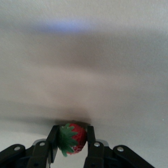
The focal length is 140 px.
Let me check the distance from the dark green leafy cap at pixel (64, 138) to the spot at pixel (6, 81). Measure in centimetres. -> ~8.2 centimeters.
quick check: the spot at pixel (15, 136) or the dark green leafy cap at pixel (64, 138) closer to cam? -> The dark green leafy cap at pixel (64, 138).
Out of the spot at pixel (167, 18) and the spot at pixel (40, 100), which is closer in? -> The spot at pixel (167, 18).
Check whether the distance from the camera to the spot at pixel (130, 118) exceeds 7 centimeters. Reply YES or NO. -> YES.
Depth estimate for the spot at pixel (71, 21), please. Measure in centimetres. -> ~10.9 centimeters.
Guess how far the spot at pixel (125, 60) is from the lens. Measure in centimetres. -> ~12.4 centimeters.
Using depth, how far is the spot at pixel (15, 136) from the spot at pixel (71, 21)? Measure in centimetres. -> ~14.6 centimeters.
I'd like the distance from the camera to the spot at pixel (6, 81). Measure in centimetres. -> ~13.1 centimeters.
